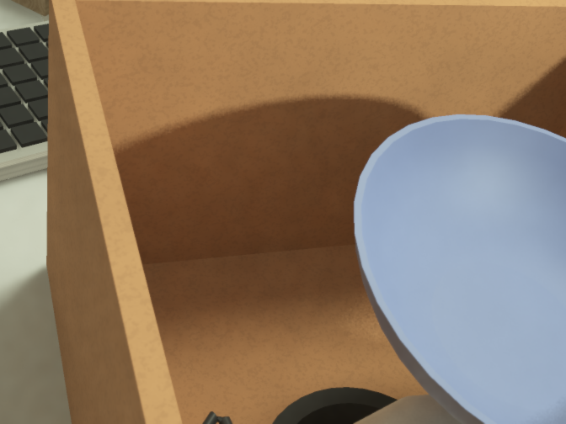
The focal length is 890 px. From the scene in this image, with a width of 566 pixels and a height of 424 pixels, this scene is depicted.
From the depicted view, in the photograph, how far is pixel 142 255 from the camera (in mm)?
488

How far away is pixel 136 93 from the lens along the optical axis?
409 mm

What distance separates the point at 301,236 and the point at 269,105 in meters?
0.105

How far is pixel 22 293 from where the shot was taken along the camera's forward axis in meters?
0.468

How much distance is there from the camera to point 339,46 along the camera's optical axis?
42.4 cm

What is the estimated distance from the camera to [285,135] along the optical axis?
17.94 inches

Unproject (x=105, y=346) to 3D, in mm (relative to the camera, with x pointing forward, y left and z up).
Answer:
(290, 58, -44)

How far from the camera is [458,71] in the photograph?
1.507ft

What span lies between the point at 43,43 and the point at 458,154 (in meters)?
0.326

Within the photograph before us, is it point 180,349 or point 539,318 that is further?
point 180,349

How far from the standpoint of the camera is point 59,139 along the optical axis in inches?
14.80

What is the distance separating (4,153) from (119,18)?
17.5 centimetres

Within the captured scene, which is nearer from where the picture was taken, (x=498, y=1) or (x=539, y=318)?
(x=539, y=318)

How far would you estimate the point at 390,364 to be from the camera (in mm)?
474

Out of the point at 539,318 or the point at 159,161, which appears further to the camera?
the point at 159,161

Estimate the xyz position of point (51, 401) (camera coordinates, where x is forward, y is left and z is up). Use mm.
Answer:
(424, 110, -90)

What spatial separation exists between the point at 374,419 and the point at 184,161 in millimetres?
169

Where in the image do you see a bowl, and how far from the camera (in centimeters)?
(525, 275), 40.7 centimeters
